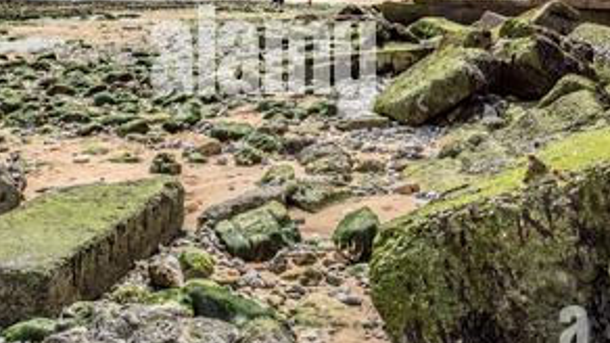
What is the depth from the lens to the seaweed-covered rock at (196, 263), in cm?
523.0
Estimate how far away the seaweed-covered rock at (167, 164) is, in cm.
835.5
